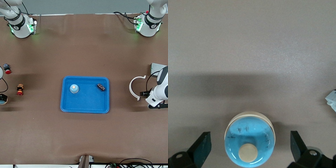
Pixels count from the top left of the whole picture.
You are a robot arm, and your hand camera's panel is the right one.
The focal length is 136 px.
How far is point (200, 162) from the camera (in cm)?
12.1
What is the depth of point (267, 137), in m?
0.146
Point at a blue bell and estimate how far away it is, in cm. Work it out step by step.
Location: (249, 139)
Edges: (224, 139), (275, 139)
Size in pixels = 275 - 224 = 51 px
Real size: about 5.6 cm
Distance from the camera = focal length * real size / size in pixels = 136 * 5.6 / 51 = 14.9 cm
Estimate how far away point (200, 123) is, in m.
0.176
